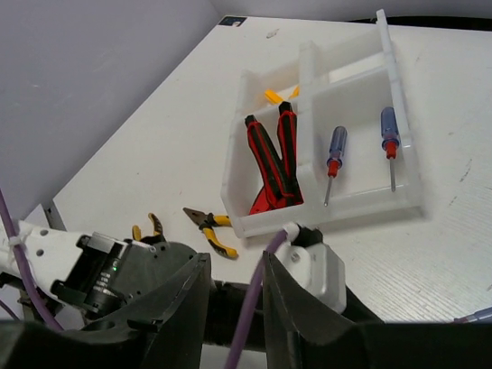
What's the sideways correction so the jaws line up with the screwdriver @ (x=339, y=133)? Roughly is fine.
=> right by 132 millimeters
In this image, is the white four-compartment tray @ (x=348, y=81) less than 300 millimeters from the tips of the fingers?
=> no
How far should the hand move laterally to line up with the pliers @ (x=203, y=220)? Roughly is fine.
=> left by 73 millimeters
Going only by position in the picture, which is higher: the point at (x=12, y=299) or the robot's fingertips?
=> the robot's fingertips
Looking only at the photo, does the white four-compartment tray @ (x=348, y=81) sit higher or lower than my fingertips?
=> higher
